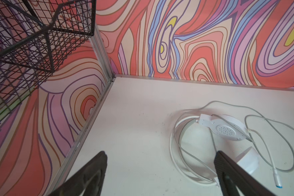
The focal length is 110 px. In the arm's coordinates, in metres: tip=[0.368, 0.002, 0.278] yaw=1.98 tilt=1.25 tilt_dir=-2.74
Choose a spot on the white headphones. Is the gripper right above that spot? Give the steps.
White headphones: at (225, 130)
Going straight down, the gripper lands at: (156, 195)
Error right in the picture ≈ 0.204 m
Error up in the picture ≈ 0.134 m
Picture right, in the arm's axes = (cos(yaw), sin(yaw)) = (cos(1.98), sin(1.98)) = (-0.398, 0.917)
Picture up, in the arm's axes = (-sin(yaw), cos(yaw)) = (-0.917, -0.398)
Move = error right * picture right + error up * picture up = 0.204 * (-0.398, 0.917) + 0.134 * (-0.917, -0.398) = (-0.204, 0.134) m
Target = tip + move = (0.368, 0.002) + (-0.204, 0.134) = (0.164, 0.136) m
Length of the move = sqrt((-0.204)^2 + 0.134^2) = 0.244 m
Lined up (within 0.02 m)? 0.244 >= 0.02, so no
